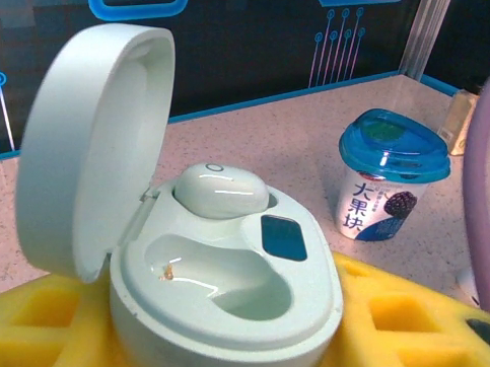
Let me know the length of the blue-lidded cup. Around 4.9 inches
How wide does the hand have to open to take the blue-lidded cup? Around 3.3 inches
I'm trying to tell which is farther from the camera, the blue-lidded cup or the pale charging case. The blue-lidded cup
